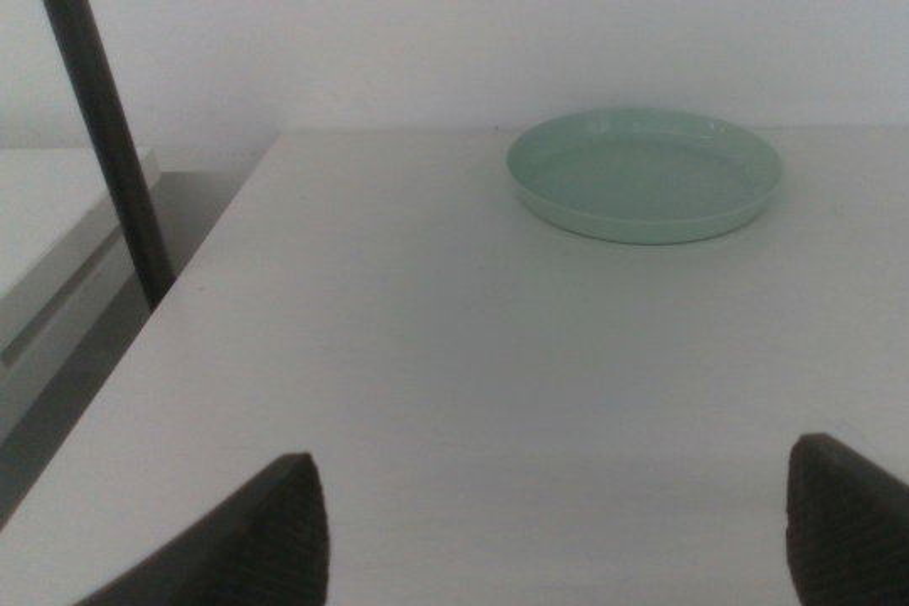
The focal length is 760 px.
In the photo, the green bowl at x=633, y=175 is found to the right of the gripper.
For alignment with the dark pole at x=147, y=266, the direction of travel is left.
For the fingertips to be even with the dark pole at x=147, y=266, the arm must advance 315 mm.
